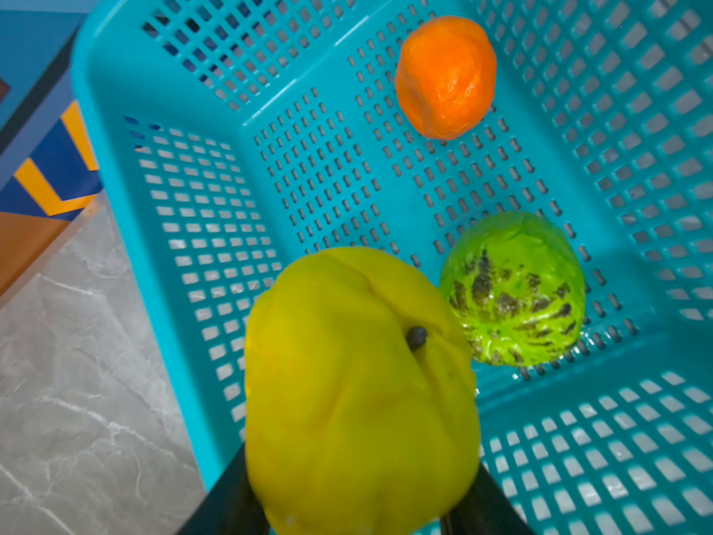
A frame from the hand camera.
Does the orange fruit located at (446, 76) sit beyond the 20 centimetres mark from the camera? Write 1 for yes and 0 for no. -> 0
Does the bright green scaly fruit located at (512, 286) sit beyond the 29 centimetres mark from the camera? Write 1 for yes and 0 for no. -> 0
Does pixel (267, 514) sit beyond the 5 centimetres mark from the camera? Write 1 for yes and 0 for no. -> 1
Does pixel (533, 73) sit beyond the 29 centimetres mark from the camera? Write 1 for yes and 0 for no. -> 0
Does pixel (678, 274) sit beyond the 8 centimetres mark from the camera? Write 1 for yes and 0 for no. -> 1
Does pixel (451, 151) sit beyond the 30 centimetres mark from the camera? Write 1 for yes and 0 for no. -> 0
